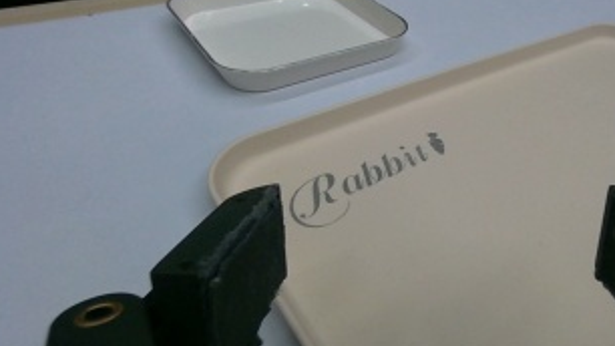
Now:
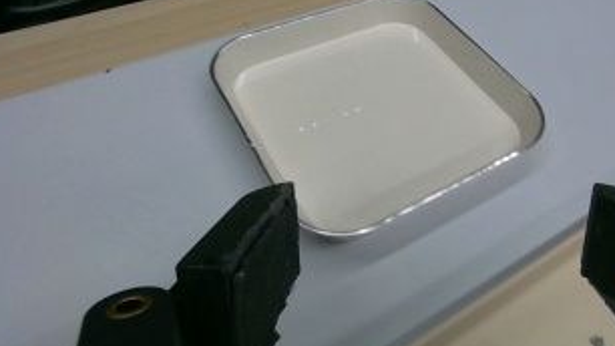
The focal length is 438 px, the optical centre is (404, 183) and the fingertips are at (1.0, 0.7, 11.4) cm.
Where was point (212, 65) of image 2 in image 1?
[168, 1]
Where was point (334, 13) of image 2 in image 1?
out of view
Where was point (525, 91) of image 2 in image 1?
[393, 14]
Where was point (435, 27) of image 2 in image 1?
out of view
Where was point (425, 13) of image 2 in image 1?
out of view
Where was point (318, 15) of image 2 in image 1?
out of view
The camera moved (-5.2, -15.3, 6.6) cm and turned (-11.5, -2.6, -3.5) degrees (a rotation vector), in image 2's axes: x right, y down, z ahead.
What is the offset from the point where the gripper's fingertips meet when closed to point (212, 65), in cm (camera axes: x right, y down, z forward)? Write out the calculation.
Match in image 1: (168, 1)
Lens distortion: small
With the camera's turn undone = (168, 1) rotated by (11.5, 2.6, 3.5) degrees = (183, -123)
Parallax in y = -123 - 65 = -188 px
Pixels from centre = -123 - 183 = -306 px
Depth = (focal length * move down - pixels from centre * move ahead) / parallax = (438 * (-15.3) - (-306) * 6.6) / (-188) = (-6701.4 - (-2019.6)) / (-188) = -4681.8 / (-188) = 24.9 cm
Right of the camera = (x - centre x) * depth / focal length = (212 - 404) * 24.9 / 438 = -10.9 cm
Down from the camera = (y - centre y) * depth / focal length = (65 - 183) * 24.9 / 438 = -6.7 cm
From the fingertips = (right, down, depth) - fingertips = (-10.9, -6.7, 24.9) - (1.0, 0.7, 11.4) = (-11.9, -7.4, 13.5) cm
Would closing now pinch that exact spot? no
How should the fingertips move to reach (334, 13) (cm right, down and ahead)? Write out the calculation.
Match in image 1: out of view, so can't triangulate
Depth by eye ≈ 28.9 cm
Right of the camera = (x - centre x) * depth / focal length = (334 - 404) * 28.9 / 438 = -4.6 cm
Down from the camera = (y - centre y) * depth / focal length = (13 - 183) * 28.9 / 438 = -11.2 cm
From the fingertips = (right, down, depth) - fingertips = (-4.6, -11.2, 28.9) - (1.0, 0.7, 11.4) = (-5.6, -11.9, 17.5) cm
Would closing now pinch that exact spot? no
